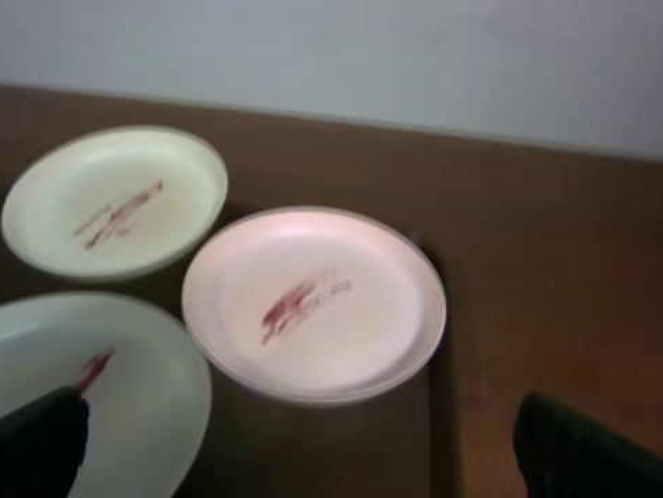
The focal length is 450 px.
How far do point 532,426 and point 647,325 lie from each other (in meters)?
0.341

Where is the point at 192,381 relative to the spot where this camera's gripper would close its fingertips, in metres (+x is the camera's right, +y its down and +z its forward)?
(-0.077, 0.046, 0.172)

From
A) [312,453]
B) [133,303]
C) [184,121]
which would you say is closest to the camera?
[312,453]

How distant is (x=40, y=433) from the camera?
2.98 inches

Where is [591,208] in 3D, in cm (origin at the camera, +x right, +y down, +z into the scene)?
(27.7, -4.4, 49.7)

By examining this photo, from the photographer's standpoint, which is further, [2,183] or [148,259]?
[2,183]

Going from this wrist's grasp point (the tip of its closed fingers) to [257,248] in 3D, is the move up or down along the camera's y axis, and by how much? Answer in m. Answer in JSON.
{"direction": "up", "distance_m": 0.035}

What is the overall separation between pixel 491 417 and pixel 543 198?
0.301m

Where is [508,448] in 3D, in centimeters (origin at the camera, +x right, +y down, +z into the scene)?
(10.3, 11.7, 26.9)

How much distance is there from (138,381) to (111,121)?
41.0cm

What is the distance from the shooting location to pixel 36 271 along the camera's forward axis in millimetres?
335

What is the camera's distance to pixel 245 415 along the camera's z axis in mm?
264

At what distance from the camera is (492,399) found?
0.293 meters

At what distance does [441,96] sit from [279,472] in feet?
1.631

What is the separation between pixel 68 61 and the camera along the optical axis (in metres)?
0.593

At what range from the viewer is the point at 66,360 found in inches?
10.87

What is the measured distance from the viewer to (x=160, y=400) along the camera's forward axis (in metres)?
0.261

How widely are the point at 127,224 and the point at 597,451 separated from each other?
0.375 m

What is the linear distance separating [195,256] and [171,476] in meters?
0.182

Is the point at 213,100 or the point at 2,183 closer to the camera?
the point at 2,183

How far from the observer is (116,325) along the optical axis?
0.291 meters

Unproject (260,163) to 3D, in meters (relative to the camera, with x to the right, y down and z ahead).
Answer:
(-0.081, -0.096, 0.502)

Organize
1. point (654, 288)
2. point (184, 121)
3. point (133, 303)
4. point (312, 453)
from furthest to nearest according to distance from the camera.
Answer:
point (184, 121) → point (654, 288) → point (133, 303) → point (312, 453)

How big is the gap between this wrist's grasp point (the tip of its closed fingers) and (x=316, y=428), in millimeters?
183

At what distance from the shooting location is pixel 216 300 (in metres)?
0.323

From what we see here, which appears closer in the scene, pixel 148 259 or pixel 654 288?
pixel 148 259

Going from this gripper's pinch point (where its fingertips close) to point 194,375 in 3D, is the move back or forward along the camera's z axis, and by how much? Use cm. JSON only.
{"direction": "forward", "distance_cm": 17.4}
